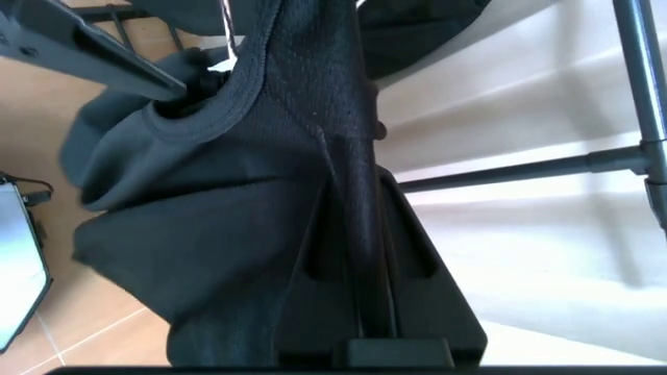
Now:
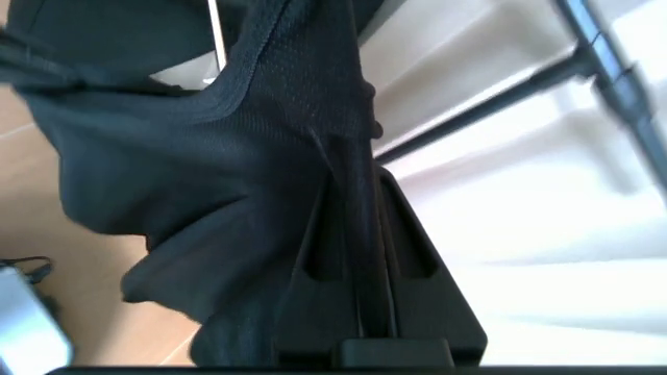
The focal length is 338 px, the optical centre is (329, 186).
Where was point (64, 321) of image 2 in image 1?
[46, 250]
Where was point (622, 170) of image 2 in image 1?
[633, 262]
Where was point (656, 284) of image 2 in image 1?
out of view
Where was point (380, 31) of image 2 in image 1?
[439, 63]
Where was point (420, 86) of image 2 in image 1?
[460, 126]
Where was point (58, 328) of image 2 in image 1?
[41, 256]
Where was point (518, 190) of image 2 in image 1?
[524, 251]
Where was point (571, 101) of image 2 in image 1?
[605, 183]
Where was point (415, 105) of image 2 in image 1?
[449, 142]
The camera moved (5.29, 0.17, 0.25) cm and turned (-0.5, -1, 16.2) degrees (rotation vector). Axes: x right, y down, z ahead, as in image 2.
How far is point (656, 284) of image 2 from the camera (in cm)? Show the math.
In image 1: out of view, so can't triangulate
Estimated depth ≈ 59.5 cm
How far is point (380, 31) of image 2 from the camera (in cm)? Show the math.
In image 1: (439, 63)
Lens distortion: small
Without the rotation = (439, 63) rotated by (0.5, 1, -16.2) degrees = (406, 32)
Parallax in x = 406 − 380 = 26 px
Pixels from centre = 406 − 329 = 77 px
Depth = (focal length × move right − pixels from centre × move ahead) ÷ parallax = (338 × 5.29 − 77 × 0.25) ÷ 26 = (1788.02 − 19.25) ÷ 26 = 1768.77 ÷ 26 = 68.0 cm
